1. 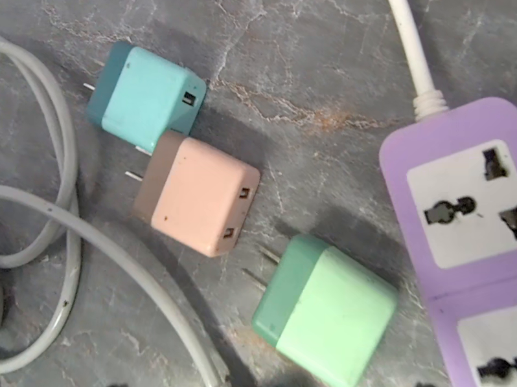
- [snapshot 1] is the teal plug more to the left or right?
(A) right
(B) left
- (B) left
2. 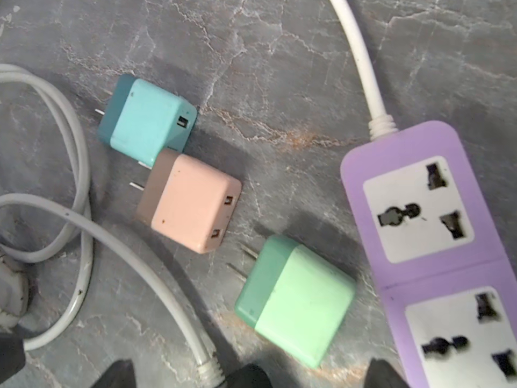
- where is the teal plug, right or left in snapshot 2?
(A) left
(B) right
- (A) left
